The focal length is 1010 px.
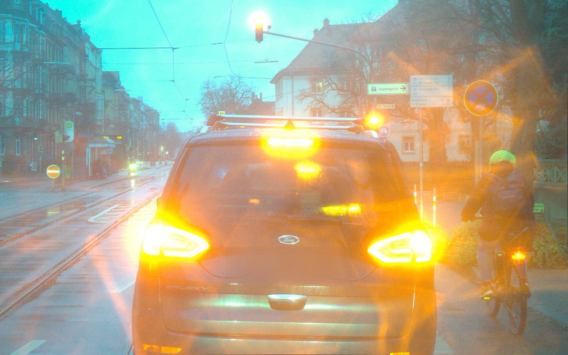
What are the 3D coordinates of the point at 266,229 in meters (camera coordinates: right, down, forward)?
(-0.08, 0.30, 5.54)

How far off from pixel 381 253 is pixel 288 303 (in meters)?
0.57

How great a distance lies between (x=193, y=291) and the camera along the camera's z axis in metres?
5.56

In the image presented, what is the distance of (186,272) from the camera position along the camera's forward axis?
18.5 ft

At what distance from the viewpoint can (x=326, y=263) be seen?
18.1 feet

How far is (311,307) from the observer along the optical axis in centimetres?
550

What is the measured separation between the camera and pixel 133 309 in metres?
5.54

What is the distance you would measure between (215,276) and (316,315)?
0.60m

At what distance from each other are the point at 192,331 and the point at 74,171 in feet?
140

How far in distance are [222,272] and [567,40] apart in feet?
50.8

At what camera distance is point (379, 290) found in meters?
5.58

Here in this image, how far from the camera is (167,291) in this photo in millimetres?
5555

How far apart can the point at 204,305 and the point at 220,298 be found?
0.09 metres

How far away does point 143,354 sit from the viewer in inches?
216

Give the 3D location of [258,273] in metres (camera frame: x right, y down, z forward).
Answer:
(-0.13, 0.54, 5.52)

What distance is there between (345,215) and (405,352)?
2.63 feet

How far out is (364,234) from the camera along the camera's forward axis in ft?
18.1

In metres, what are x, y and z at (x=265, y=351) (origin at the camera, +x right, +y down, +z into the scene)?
(-0.09, 0.95, 5.44)
